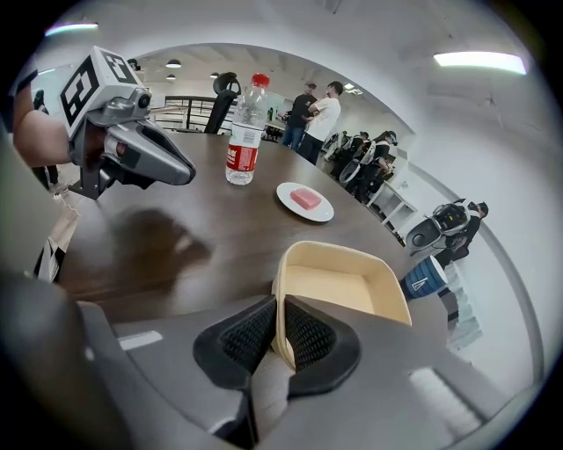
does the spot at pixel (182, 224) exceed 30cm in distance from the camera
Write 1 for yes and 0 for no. 0
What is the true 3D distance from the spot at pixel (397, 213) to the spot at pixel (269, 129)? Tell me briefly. Around 422.1cm, point to point.
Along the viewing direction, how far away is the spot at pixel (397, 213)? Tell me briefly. It's about 262.4cm away.
